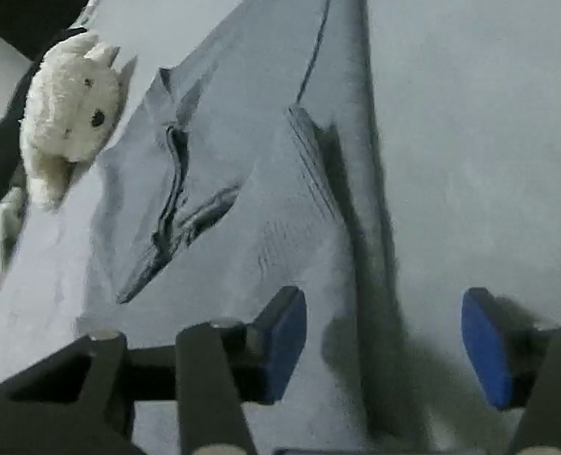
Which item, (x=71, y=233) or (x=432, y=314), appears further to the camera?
(x=71, y=233)

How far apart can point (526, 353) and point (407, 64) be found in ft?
0.532

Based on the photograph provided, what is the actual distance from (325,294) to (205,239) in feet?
0.306

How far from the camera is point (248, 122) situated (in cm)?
31.1

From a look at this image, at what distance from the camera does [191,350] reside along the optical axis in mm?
93

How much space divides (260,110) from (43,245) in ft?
1.671

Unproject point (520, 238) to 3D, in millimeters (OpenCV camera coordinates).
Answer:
(70, 4, 149)

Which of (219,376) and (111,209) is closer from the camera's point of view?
(219,376)

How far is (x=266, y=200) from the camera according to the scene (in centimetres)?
23.2

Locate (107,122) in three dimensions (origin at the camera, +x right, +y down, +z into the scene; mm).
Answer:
(-204, -116, 607)

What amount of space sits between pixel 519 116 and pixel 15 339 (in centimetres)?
69.4

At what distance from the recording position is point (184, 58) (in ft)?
1.599

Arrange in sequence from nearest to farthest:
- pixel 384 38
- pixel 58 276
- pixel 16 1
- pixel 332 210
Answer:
pixel 332 210 < pixel 384 38 < pixel 58 276 < pixel 16 1

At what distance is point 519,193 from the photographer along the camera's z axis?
0.154m

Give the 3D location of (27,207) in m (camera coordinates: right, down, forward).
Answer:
(-0.471, -0.024, 0.936)

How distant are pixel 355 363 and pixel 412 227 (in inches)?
2.10

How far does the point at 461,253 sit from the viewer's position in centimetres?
16.5

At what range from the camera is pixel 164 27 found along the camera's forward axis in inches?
24.07

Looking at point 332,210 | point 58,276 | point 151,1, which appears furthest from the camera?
point 151,1

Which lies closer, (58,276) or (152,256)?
(152,256)

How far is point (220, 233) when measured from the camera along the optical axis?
252 millimetres

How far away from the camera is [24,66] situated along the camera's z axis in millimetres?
2165
